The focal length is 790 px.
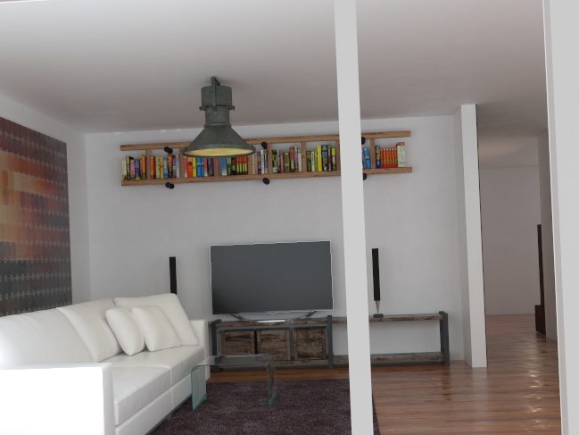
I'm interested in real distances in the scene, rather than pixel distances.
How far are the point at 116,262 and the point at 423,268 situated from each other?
10.5 feet

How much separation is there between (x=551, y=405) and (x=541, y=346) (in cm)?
352

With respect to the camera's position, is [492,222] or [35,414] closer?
[35,414]

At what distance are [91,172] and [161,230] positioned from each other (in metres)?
0.96

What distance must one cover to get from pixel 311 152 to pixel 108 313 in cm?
293

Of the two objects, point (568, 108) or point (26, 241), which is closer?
point (568, 108)

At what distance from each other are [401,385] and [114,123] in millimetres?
3764

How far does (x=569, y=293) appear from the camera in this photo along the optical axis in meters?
3.12

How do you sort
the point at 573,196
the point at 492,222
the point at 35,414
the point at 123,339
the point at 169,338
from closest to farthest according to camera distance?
the point at 573,196, the point at 35,414, the point at 123,339, the point at 169,338, the point at 492,222

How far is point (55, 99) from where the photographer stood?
6649 millimetres

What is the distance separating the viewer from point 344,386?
6.56 metres

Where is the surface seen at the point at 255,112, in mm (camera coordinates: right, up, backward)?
(-323, 993, -7597)

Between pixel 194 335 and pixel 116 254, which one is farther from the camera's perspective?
pixel 116 254

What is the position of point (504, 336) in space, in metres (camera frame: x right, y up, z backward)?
(2.75, -1.52, -10.05)

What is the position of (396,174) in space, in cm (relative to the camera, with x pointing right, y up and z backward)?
(110, 44, -816)

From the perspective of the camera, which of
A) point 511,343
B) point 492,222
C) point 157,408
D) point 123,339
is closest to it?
point 157,408

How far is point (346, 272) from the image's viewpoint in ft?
10.5

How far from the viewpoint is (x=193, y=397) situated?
577 centimetres

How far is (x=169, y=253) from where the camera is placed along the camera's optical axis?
27.2 feet

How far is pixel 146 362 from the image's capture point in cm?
564

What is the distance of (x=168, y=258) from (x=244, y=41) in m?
3.66

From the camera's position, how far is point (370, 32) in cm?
502

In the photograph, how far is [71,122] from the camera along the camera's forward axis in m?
7.74
